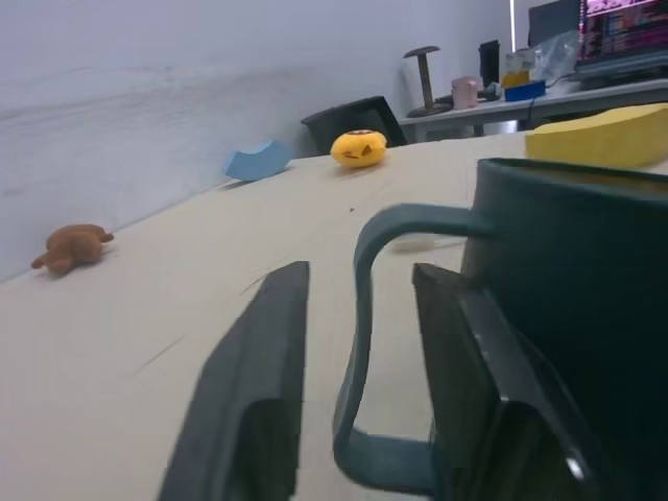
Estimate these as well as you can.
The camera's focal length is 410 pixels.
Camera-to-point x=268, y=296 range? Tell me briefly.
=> The camera is 7.8 cm from point x=268, y=296.
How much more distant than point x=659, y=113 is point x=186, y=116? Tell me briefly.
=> Estimated 39.7 cm.
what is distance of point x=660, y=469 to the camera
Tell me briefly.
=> Somewhere near 6.5 cm.
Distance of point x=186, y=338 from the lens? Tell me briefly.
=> 29.8 cm from the camera.
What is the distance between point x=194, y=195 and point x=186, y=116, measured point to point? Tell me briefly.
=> Around 15.4 cm, point to point.
